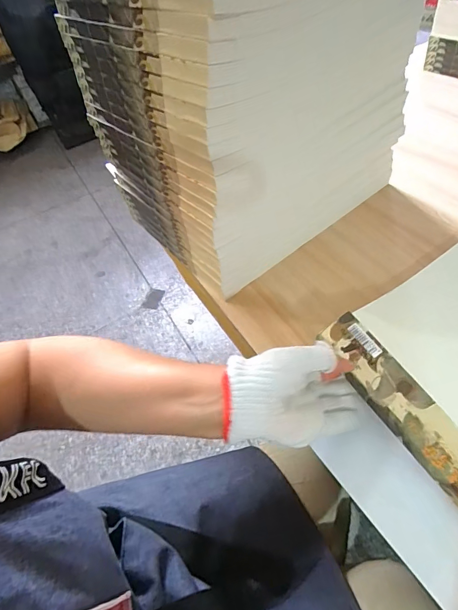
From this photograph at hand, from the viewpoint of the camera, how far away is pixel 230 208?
40.2 centimetres

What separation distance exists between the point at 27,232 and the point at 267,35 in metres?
1.991

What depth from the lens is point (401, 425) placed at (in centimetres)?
35.6

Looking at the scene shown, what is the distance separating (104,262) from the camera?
1.754 metres

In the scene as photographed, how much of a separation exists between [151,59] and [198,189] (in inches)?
5.03

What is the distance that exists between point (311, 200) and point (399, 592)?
46.4cm

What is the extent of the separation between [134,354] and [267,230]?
0.755 feet

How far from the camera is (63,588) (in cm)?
24.2

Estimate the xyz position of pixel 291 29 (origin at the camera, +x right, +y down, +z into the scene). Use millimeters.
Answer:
(57, -253, 313)

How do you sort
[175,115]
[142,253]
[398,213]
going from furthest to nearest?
[142,253] → [398,213] → [175,115]

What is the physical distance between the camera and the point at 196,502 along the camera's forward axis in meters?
0.508

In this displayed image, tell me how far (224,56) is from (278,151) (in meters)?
0.136

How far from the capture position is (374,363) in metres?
0.381

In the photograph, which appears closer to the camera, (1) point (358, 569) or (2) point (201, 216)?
(2) point (201, 216)

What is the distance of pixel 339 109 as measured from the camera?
0.433 meters

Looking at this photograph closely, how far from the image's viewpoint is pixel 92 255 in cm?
176.7

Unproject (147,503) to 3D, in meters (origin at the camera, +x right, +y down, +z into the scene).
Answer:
(-0.102, 0.246, 0.519)

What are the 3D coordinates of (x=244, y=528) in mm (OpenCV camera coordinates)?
(20, 270, 504)

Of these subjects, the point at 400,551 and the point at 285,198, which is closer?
the point at 400,551

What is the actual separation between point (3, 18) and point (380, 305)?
2.652 meters

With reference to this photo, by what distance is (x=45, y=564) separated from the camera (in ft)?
0.785

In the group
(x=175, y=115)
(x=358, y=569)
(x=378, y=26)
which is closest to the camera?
(x=175, y=115)

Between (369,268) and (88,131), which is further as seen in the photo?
(88,131)
